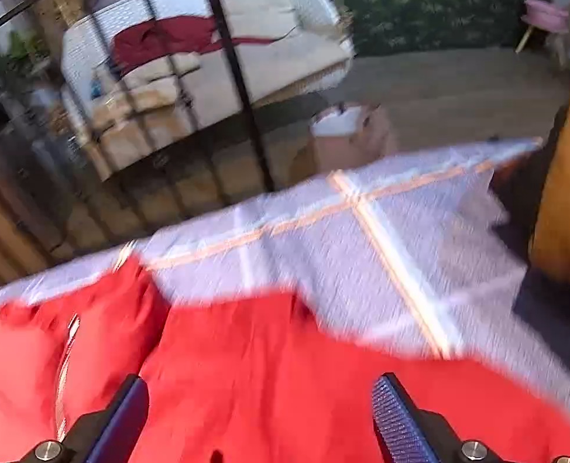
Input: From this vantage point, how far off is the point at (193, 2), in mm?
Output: 1412
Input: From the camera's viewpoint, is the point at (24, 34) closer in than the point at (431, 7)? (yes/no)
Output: Yes.
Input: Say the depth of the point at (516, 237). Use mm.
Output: 322
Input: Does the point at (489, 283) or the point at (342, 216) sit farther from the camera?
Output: point at (342, 216)
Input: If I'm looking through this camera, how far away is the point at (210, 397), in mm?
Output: 203
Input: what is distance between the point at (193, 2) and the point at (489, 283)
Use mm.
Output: 1697
